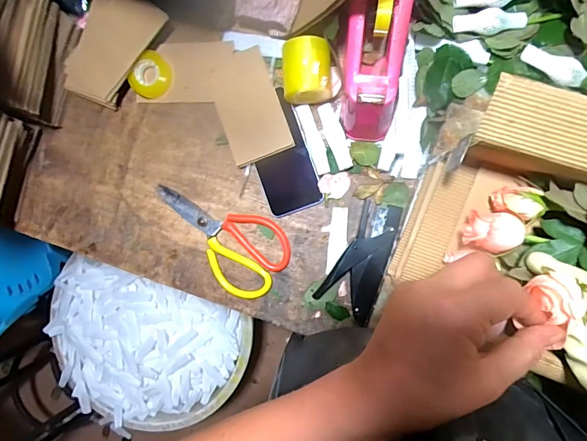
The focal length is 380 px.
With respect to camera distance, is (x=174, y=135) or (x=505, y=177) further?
(x=174, y=135)

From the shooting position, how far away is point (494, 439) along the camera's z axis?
0.861 feet

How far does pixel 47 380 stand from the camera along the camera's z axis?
1.479 m

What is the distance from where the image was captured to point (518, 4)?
460mm

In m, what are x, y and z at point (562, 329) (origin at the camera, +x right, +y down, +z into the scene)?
(0.173, 0.070, 0.242)

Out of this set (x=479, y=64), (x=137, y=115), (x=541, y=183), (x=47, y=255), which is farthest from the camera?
(x=47, y=255)

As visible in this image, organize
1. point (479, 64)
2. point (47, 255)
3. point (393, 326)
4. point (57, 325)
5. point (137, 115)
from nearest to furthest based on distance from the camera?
1. point (393, 326)
2. point (479, 64)
3. point (137, 115)
4. point (57, 325)
5. point (47, 255)

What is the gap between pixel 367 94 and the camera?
39.3cm

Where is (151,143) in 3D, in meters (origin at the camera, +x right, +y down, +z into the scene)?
(-0.196, -0.106, 0.523)

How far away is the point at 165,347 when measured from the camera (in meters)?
0.956

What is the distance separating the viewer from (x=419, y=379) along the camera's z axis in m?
0.218

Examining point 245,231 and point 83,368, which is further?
point 83,368

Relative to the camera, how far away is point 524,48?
446mm

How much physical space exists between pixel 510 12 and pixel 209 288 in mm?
518

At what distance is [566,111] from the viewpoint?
0.918ft

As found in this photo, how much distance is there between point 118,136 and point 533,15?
1.801 ft

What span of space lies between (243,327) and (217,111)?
23.84 inches

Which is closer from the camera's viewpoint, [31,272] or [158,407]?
[158,407]

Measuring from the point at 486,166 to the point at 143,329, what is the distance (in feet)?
2.890

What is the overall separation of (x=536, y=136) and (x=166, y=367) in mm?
954

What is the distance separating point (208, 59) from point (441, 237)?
0.379 metres

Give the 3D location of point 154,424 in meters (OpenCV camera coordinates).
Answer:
(-0.379, 0.553, 1.034)

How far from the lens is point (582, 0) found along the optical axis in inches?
16.82
